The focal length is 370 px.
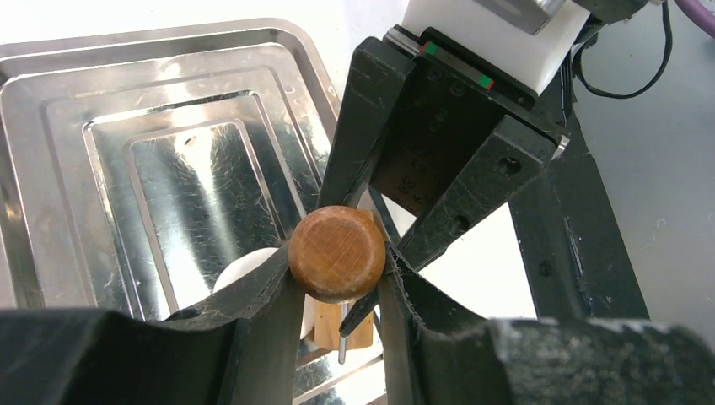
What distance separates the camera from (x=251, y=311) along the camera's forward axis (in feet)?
0.25

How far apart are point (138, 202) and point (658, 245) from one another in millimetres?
505

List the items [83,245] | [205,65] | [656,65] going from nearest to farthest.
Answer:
[83,245]
[205,65]
[656,65]

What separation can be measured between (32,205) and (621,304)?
0.50 m

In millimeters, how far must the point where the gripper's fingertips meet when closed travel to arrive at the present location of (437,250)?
39

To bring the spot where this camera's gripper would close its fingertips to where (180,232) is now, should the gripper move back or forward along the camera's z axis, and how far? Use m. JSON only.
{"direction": "forward", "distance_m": 0.110}

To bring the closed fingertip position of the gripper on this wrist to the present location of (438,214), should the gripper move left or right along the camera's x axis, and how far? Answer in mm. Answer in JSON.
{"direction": "right", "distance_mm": 38}

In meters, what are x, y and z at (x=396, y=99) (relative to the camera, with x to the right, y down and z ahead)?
(0.015, -0.038, 0.130)

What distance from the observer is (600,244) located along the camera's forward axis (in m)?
0.37

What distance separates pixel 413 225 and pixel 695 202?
47.4cm

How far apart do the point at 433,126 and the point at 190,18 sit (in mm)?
275

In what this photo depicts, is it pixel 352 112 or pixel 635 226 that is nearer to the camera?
pixel 352 112

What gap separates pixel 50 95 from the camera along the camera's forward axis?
10.31 inches

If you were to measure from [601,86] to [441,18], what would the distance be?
0.43 metres

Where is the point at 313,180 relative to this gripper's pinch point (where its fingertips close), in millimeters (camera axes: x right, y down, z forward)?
(-30, -39, 152)

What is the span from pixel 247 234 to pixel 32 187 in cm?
14.3

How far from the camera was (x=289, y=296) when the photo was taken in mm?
88

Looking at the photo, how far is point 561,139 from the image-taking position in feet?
0.41

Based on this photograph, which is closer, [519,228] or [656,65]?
[519,228]

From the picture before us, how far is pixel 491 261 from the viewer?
0.33m

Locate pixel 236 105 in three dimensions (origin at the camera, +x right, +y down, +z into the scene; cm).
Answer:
(-9.9, -8.4, 30.3)

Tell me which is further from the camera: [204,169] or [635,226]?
[635,226]

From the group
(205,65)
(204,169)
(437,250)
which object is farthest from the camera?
(205,65)

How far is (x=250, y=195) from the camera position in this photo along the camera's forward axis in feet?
0.93

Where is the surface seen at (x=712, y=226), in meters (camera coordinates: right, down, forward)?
(0.424, 0.023, 0.429)

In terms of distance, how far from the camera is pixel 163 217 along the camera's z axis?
0.851 feet

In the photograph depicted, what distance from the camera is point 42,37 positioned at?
274 millimetres
